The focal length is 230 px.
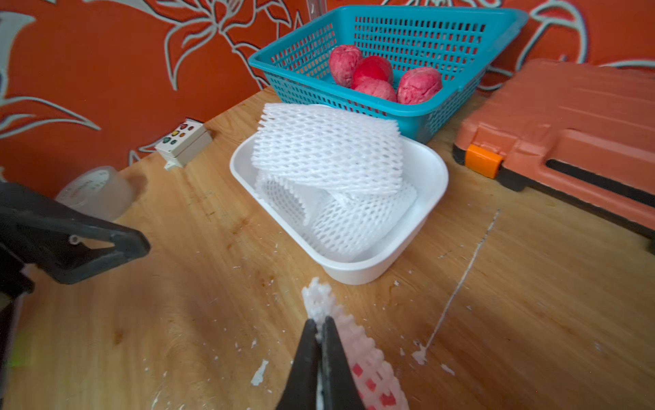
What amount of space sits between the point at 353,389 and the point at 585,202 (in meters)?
0.284

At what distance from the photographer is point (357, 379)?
0.282ft

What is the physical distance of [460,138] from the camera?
0.906 ft

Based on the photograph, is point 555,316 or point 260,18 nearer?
point 555,316

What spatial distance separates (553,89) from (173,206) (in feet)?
1.777

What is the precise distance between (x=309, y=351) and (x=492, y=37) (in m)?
0.450

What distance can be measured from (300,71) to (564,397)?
54.4 centimetres

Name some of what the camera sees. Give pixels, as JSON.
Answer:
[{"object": "white tray", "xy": [358, 273]}]

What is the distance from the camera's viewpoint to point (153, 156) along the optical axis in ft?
1.580

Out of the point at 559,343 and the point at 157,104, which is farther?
the point at 157,104

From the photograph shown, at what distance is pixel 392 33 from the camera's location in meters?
0.441

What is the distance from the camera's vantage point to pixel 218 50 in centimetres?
52.4

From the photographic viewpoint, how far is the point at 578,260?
0.210 meters

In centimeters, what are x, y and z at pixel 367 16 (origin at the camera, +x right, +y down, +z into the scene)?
(9.5, -34.4, 46.3)

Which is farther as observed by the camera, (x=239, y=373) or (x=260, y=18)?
(x=260, y=18)

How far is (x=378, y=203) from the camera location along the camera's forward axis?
24.6 centimetres

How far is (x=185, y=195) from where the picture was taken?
38.0cm

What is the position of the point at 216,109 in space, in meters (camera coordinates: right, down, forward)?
(-0.261, -0.211, 0.579)
